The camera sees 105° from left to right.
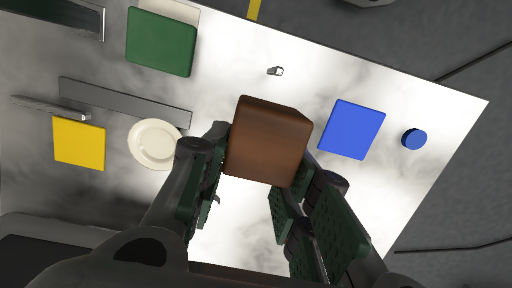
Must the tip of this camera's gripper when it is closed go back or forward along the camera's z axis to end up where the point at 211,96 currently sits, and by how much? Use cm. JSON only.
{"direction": "forward", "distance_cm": 21.7}

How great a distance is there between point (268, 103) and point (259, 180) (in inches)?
1.77

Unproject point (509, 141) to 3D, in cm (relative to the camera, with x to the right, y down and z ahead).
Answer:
(159.2, -1.6, 123.8)

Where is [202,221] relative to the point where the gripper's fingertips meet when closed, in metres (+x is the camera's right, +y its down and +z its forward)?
(-0.026, 0.021, -0.023)

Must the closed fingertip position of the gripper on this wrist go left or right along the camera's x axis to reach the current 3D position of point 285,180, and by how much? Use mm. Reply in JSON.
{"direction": "right", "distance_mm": 19}

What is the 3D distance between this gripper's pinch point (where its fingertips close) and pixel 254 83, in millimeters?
245

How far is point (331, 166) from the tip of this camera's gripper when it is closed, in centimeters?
31.1

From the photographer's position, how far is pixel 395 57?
3.463 feet

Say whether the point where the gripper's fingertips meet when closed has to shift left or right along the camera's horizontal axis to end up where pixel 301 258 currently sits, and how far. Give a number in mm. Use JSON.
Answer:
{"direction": "right", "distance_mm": 23}

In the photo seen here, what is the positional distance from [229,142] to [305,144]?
3.8 cm

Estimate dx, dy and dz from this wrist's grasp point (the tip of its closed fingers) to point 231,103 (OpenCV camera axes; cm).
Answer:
(-4.1, -9.2, 22.2)

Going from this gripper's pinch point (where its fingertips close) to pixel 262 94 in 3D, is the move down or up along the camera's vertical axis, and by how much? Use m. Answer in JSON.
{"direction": "up", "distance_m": 0.107}

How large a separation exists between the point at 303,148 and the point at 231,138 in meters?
0.04

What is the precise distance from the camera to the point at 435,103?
35.7cm

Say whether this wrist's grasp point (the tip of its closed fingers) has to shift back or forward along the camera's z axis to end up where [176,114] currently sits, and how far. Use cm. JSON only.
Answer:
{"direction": "forward", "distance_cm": 21.8}

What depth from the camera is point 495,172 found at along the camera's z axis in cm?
131.3

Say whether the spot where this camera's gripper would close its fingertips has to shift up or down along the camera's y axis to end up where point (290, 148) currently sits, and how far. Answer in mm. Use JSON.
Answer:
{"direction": "up", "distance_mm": 18}

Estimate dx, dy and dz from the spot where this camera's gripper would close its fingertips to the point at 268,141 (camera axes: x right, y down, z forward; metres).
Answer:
(0.009, -0.021, -0.029)

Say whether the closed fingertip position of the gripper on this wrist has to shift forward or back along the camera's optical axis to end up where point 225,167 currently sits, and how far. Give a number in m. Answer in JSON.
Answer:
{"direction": "back", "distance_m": 0.025}

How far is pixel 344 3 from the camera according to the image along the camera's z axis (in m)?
0.91
